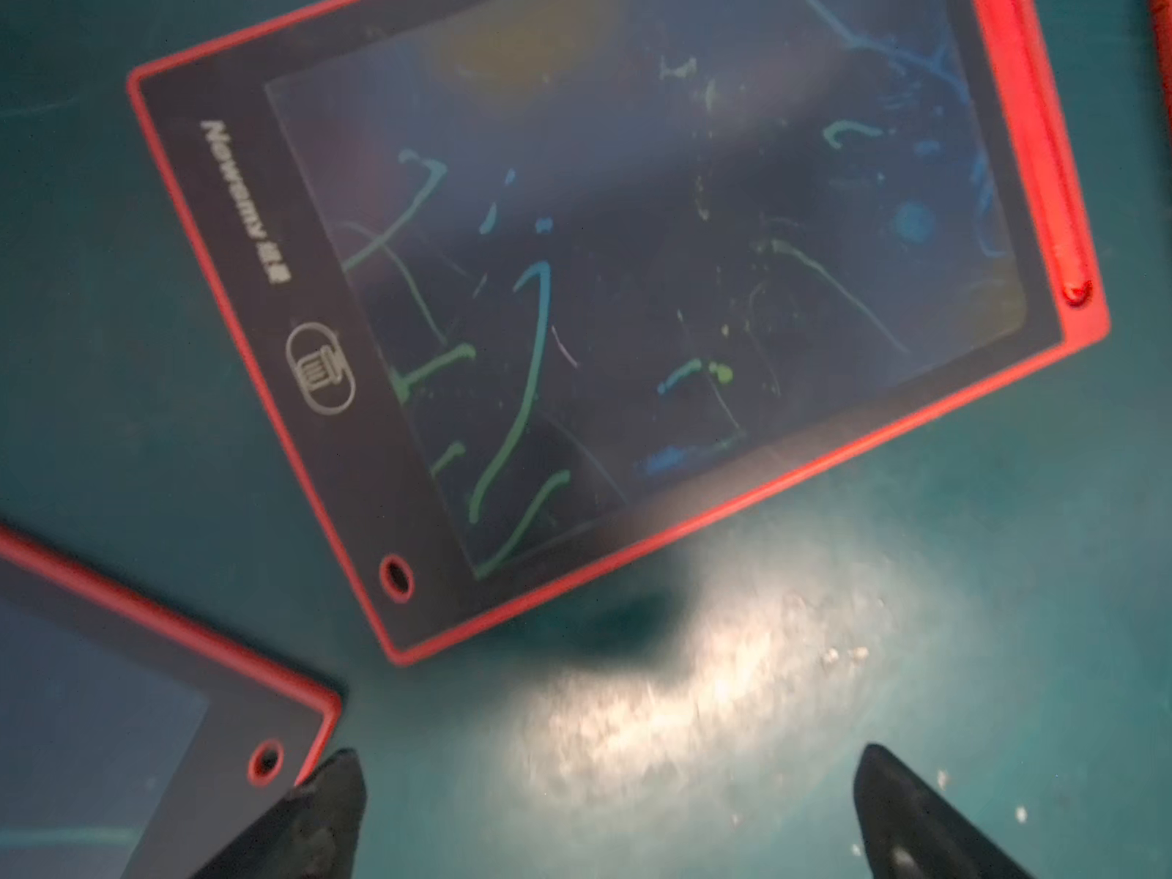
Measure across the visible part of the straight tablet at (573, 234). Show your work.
Real span ~ 22.5 cm
Opposite edges: (252, 375), (1038, 32)
Apparent span = sqrt((1038 - 252)**2 + (375 - 32)**2) = 858 px
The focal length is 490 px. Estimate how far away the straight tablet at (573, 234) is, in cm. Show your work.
Distance from the camera = focal length * real span / apparent span = 490 * 22.5 / 858 = 12.8 cm
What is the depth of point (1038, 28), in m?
0.136
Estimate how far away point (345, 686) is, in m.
0.129
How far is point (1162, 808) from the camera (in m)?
0.161
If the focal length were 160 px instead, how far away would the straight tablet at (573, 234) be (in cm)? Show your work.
Distance from the camera = focal length * real span / apparent span = 160 * 22.5 / 858 = 4.2 cm
